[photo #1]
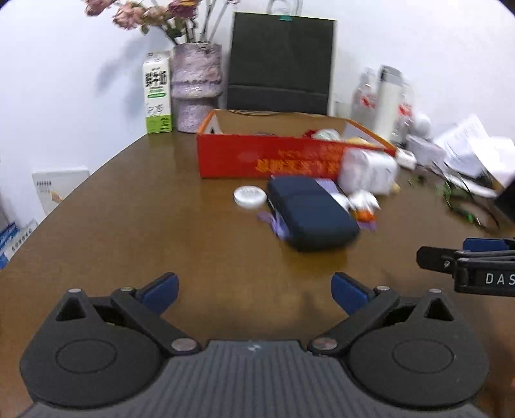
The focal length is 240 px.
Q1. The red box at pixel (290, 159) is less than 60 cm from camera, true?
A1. yes

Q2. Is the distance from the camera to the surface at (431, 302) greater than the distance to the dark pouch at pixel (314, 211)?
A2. no

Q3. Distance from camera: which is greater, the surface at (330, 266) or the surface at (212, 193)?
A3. the surface at (212, 193)

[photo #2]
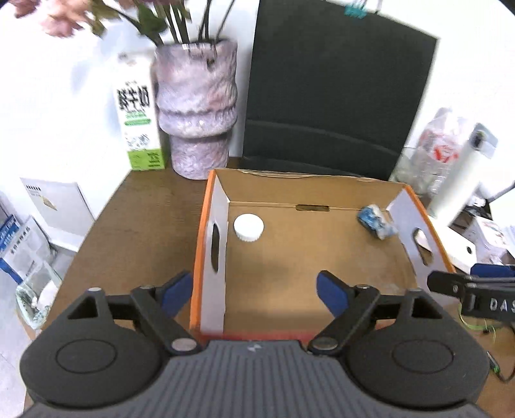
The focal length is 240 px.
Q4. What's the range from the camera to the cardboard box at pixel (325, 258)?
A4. about 34 cm

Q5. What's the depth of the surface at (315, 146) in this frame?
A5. about 36 cm

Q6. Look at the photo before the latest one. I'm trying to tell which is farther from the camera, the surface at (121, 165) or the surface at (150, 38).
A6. the surface at (150, 38)

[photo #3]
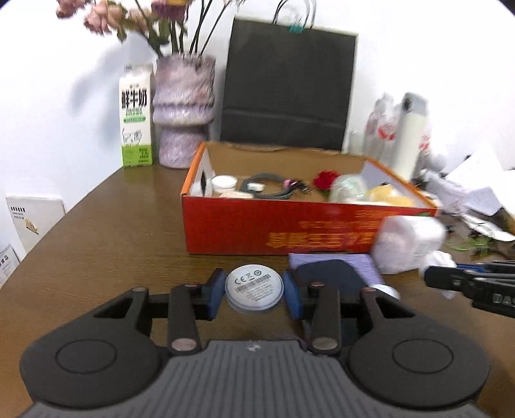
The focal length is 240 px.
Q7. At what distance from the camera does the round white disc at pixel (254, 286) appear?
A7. about 13 cm

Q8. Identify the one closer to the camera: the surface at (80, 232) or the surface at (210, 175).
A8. the surface at (80, 232)

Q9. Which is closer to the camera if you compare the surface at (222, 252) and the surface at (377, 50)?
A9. the surface at (222, 252)

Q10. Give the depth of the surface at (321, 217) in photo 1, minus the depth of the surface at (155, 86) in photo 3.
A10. -18 cm

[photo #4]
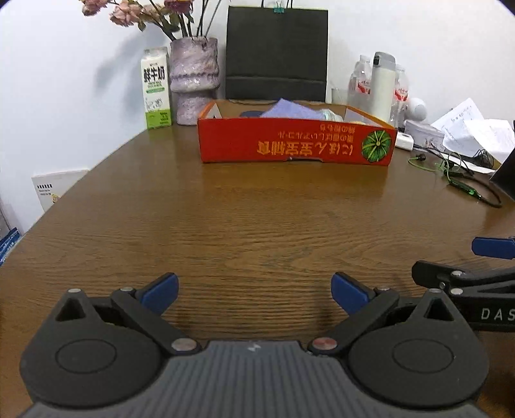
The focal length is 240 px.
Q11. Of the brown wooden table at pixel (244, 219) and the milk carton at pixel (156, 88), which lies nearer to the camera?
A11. the brown wooden table

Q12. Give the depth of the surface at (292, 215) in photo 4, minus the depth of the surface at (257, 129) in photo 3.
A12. -21 cm

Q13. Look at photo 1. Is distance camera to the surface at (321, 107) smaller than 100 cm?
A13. yes

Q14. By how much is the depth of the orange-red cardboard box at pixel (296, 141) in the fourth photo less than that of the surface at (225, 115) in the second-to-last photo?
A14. 9 cm

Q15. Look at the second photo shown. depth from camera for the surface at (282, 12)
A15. about 22 cm

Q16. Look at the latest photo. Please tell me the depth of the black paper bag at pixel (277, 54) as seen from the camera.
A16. about 50 cm

